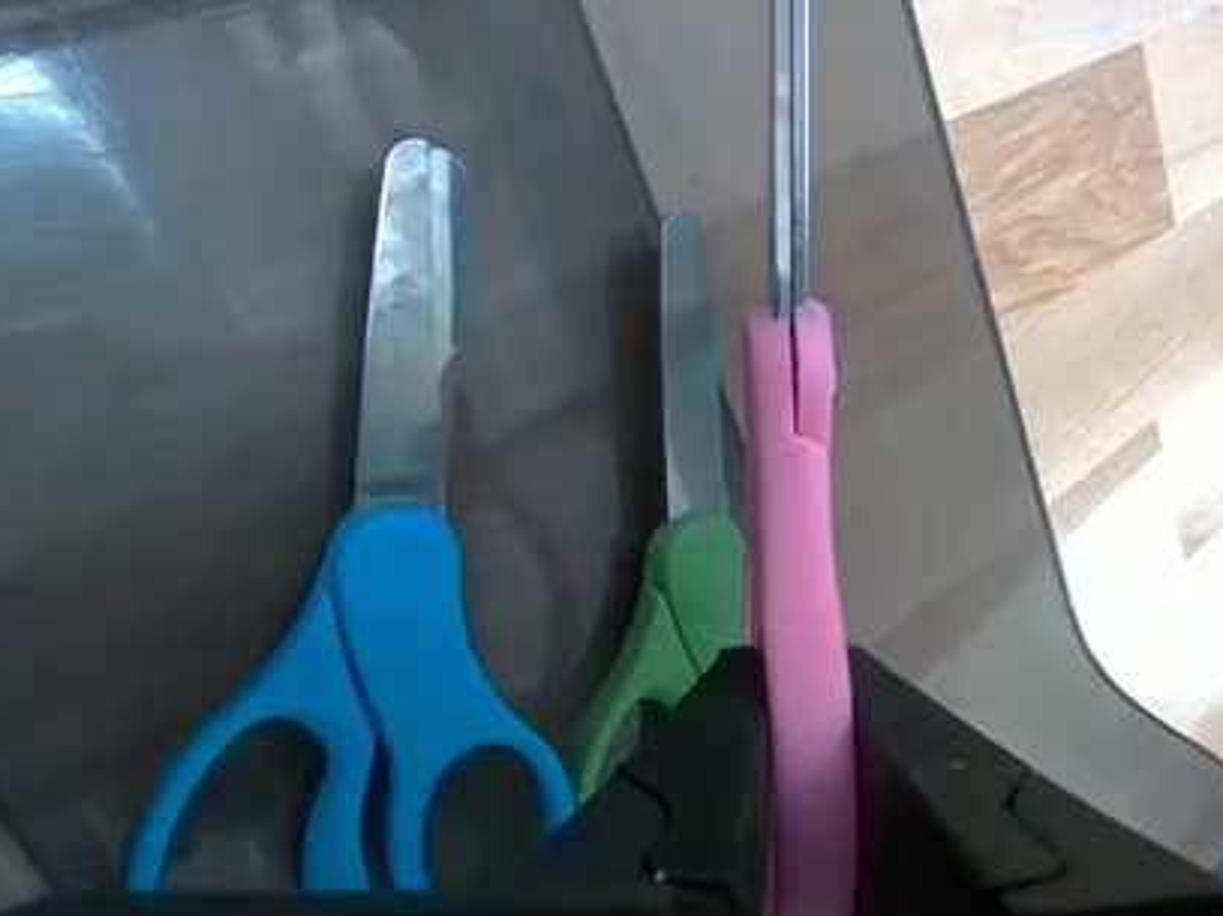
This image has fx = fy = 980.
<question>quick one: in the image, would the pink handle shank at x=788, y=397 go down or up to get to the thin metal blade at x=422, y=190?
[1] up
[2] down</question>
<answer>[1]</answer>
<question>If the thin metal blade at x=422, y=190 stays put, which way does the pink handle shank at x=788, y=397 go to reach it, right or left?
[1] right
[2] left</question>
<answer>[2]</answer>
